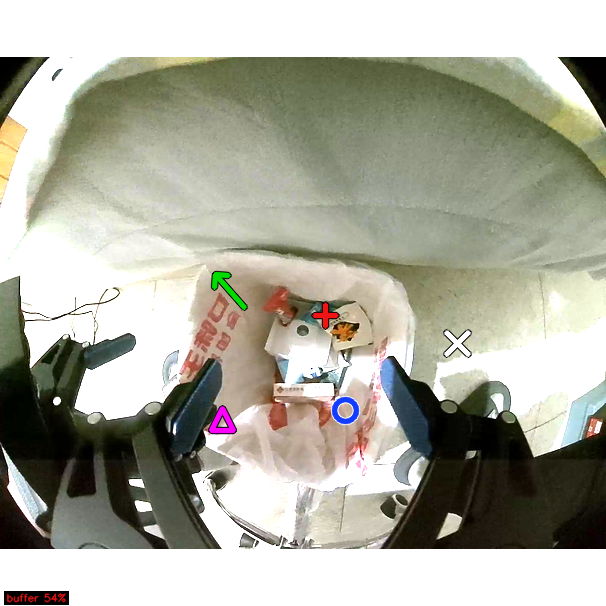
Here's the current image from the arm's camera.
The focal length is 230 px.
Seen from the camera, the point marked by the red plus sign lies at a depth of 13.9 in.
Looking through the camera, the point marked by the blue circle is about 12.8 in away.
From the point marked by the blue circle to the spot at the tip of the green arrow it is 10.6 in.
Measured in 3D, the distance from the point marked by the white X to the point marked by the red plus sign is 10.6 in.
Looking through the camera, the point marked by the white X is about 14.6 in away.
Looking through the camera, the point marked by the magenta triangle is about 10.2 in away.
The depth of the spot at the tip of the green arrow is 9.8 in.
